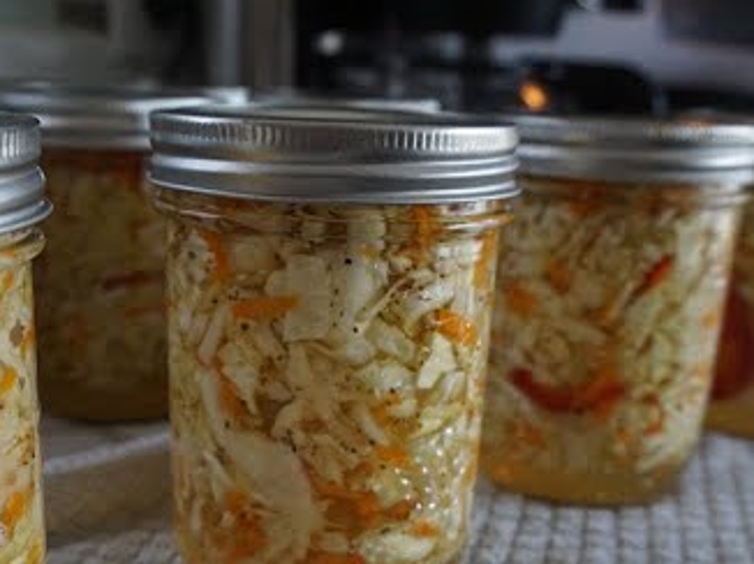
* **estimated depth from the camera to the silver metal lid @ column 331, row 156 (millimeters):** 318
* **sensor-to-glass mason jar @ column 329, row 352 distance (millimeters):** 333
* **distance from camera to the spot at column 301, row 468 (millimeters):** 342
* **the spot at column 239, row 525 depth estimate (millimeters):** 353
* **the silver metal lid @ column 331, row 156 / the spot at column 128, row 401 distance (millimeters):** 158
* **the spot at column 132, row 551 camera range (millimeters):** 400
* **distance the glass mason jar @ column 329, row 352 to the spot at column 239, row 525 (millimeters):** 53
